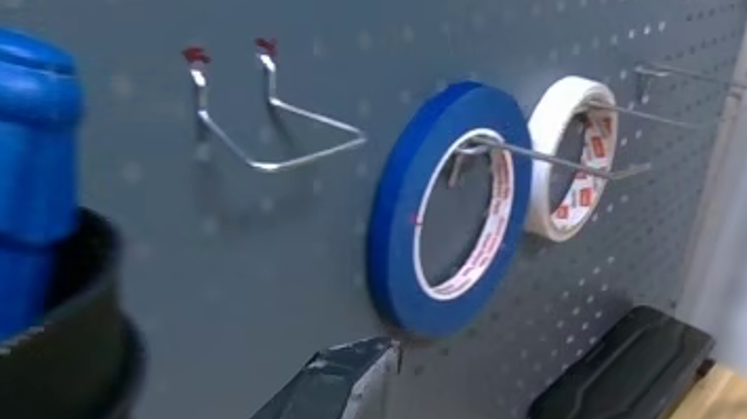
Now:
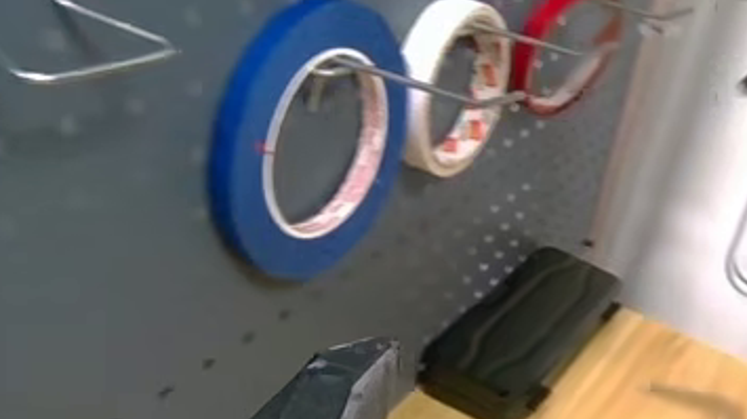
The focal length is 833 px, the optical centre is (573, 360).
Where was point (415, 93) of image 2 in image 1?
[539, 165]
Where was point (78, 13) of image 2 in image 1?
[286, 111]
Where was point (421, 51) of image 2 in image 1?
[545, 128]
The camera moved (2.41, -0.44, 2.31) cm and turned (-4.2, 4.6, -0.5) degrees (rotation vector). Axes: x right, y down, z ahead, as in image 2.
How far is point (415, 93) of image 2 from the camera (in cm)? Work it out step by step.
Match in image 1: (539, 165)
Lens distortion: small
Corrected for the turn = (539, 165) rotated by (4.2, -4.6, 0.5) degrees = (472, 97)
Disparity in x = 472 − 415 = 57 px
Pixels from centre = 472 − 573 = -101 px
Depth = (focal length × move right − pixels from centre × move ahead) ÷ disparity = (833 × 2.41 − (-101) × 2.31) ÷ 57 = (2007.53 − (-233.31)) ÷ 57 = 2240.84 ÷ 57 = 39.3 cm
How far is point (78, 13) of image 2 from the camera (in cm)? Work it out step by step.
Match in image 1: (286, 111)
Lens distortion: small
Corrected for the turn = (286, 111) rotated by (4.2, -4.6, 0.5) degrees = (203, 31)
Disparity in x = 203 − 78 = 125 px
Pixels from centre = 203 − 573 = -370 px
Depth = (focal length × move right − pixels from centre × move ahead) ÷ disparity = (833 × 2.41 − (-370) × 2.31) ÷ 125 = (2007.53 − (-854.7)) ÷ 125 = 2862.23 ÷ 125 = 22.9 cm
